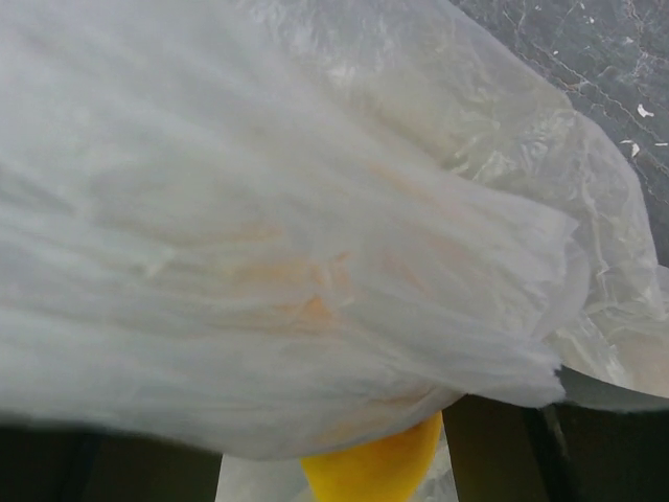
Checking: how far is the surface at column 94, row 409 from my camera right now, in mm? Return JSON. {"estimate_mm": 61}
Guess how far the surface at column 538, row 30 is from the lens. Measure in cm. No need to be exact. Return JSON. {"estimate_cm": 27}
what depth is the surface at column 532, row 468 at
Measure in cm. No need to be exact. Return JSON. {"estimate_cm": 6}
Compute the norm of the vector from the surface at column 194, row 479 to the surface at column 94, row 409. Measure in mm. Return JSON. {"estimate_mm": 38}
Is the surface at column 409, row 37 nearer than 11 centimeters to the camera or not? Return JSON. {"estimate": false}
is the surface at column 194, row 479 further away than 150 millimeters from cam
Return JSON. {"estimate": false}
